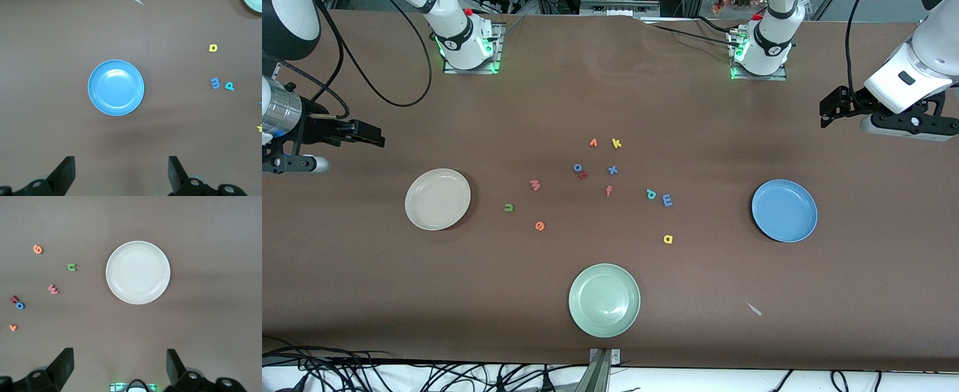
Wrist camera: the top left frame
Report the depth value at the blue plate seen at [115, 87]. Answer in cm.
57.2 cm
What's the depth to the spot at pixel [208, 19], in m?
0.530 m
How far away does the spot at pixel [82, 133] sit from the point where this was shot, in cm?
60.9 cm
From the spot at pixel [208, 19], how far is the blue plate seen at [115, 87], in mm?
394 mm
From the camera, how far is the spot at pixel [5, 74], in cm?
58.7 cm
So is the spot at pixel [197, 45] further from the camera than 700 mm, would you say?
no
